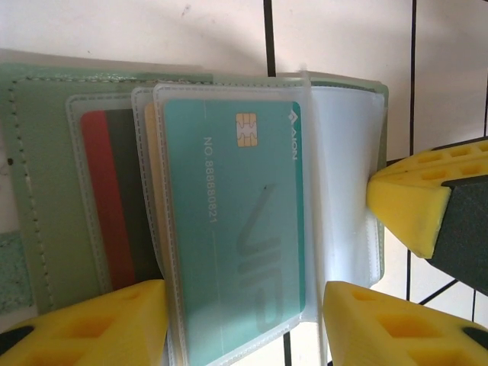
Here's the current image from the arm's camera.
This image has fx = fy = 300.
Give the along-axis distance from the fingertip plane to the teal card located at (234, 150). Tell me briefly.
2.7 cm more.
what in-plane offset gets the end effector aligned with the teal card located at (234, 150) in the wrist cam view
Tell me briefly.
Translate 0.4 cm left and 3.7 cm up.
